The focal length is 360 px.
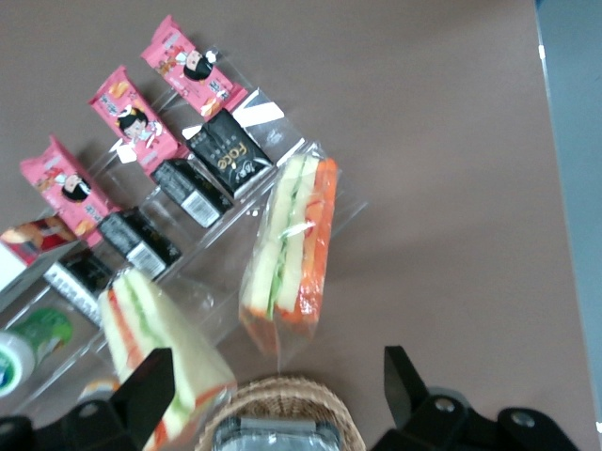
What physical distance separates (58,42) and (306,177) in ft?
1.259

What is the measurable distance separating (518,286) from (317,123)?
35.7cm

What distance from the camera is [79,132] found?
0.458m

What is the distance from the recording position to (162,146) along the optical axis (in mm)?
401

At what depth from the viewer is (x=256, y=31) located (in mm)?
448

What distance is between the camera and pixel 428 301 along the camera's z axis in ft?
1.647

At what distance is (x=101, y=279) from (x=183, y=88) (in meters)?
0.218

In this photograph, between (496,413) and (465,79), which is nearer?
(465,79)

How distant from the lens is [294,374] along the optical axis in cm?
51.2

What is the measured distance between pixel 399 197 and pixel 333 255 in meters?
0.116

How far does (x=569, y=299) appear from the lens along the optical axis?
19.92 inches

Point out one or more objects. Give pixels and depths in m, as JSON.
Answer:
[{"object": "paler sandwich", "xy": [186, 349], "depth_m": 0.286}]

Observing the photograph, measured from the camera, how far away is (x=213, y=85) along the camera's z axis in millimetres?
392

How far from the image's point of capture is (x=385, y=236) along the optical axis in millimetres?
489

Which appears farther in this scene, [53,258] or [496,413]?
[496,413]

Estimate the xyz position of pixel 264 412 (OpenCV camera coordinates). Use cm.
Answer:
(-5.3, 24.3, 47.0)

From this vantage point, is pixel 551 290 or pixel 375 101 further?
pixel 551 290

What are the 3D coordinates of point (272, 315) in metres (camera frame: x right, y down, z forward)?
(-0.021, 0.057, 0.232)
